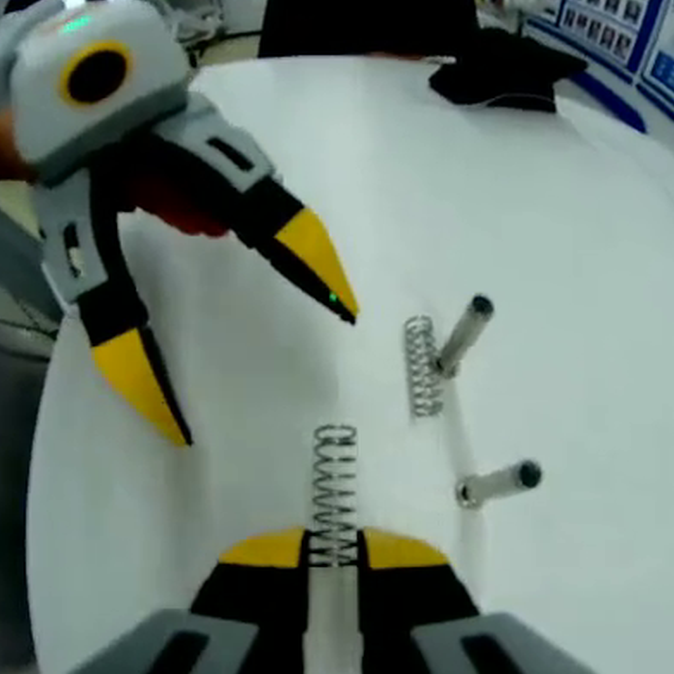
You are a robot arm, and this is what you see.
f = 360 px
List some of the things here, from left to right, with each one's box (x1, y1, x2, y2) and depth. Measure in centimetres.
- metal cylinder: [434, 295, 495, 379], 14.2 cm
- metal cylinder: [455, 460, 543, 509], 11.2 cm
- black cap: [517, 460, 543, 490], 11.1 cm

